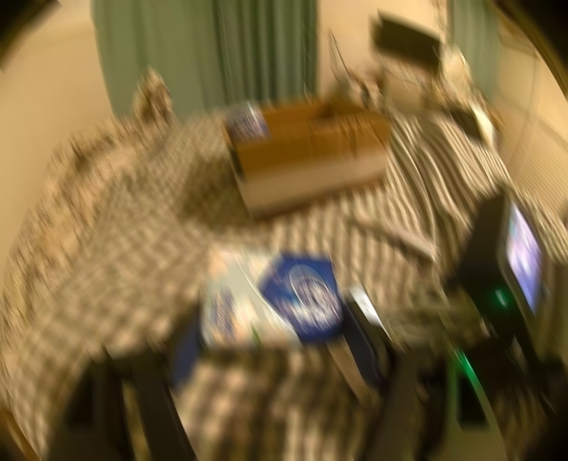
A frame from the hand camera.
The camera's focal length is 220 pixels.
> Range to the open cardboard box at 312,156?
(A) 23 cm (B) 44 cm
A
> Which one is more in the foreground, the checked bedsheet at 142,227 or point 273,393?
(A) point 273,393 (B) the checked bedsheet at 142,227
A
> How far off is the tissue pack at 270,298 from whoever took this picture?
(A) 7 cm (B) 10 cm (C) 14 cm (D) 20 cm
B
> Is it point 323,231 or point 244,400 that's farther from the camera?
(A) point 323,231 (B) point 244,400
A
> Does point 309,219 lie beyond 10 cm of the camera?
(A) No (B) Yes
B
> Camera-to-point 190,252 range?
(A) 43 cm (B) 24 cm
B
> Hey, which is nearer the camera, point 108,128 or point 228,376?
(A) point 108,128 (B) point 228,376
B
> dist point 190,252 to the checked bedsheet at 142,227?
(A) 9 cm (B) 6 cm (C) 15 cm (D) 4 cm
A
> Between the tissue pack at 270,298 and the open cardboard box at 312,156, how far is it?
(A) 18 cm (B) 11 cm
A
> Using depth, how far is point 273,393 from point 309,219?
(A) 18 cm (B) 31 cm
A
